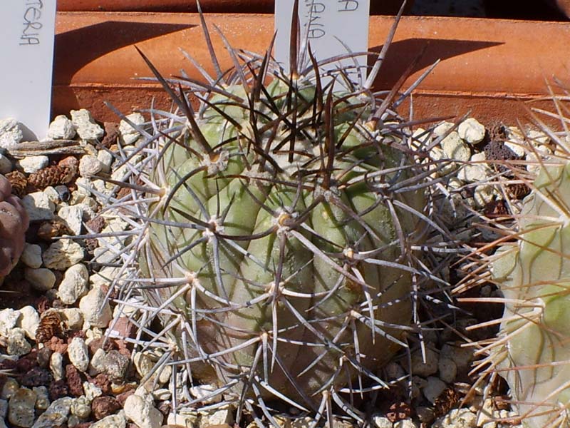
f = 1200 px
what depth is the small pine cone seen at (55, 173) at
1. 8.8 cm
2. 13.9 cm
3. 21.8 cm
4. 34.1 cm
4
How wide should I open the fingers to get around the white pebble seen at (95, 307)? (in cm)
0.7 cm
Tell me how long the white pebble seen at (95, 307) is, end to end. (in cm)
1.0 cm
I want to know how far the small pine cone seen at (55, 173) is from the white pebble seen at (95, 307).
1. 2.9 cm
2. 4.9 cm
2
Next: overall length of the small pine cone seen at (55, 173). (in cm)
1.5 cm
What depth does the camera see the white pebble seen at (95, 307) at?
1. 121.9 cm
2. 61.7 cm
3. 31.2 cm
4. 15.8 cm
3
